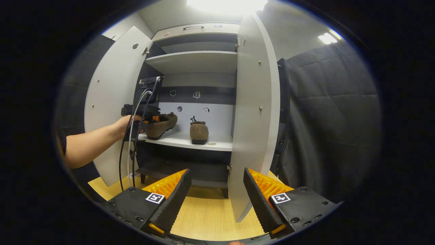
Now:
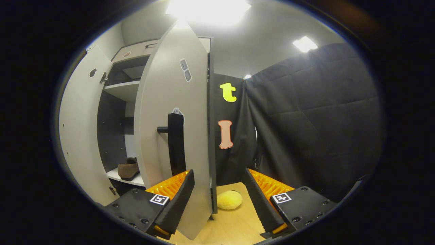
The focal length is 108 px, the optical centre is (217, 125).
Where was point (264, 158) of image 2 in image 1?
[290, 142]
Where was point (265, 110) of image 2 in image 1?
[296, 93]
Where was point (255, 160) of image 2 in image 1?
[281, 144]
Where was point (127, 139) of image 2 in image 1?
[162, 106]
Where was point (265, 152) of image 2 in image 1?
[292, 136]
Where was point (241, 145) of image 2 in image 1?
hidden
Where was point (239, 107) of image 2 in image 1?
hidden
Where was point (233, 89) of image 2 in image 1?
hidden
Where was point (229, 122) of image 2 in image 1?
hidden
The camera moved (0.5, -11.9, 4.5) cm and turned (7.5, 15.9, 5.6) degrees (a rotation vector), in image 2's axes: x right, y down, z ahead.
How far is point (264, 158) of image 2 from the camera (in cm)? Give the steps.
In image 1: (290, 142)
Lens distortion: too large to triangulate
Depth ≈ 96.2 cm
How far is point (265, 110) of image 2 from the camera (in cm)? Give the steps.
In image 1: (296, 93)
Lens distortion: too large to triangulate
Depth ≈ 99.3 cm
